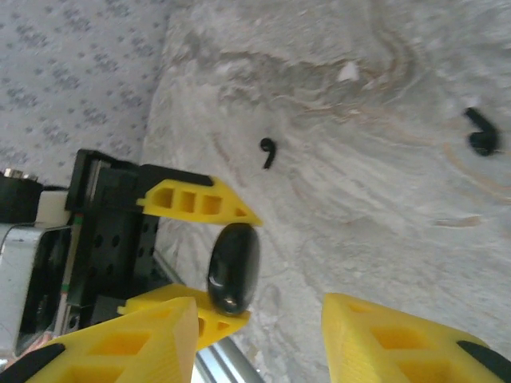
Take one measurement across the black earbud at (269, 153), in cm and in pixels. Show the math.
Real size ≈ 3.0 cm
Edges: (267, 137), (271, 165)
Size in the image = sqrt((271 - 267)^2 + (165 - 137)^2) = 28 px
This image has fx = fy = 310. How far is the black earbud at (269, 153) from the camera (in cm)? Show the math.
Depth = focal length * real size / size in the image = 310 * 3.0 / 28 = 33.2 cm
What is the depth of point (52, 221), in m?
0.152
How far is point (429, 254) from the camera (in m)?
0.194
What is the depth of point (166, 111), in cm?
59.7
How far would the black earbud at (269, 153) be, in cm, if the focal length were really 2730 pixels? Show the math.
Depth = focal length * real size / size in the image = 2730 * 3.0 / 28 = 292.5 cm
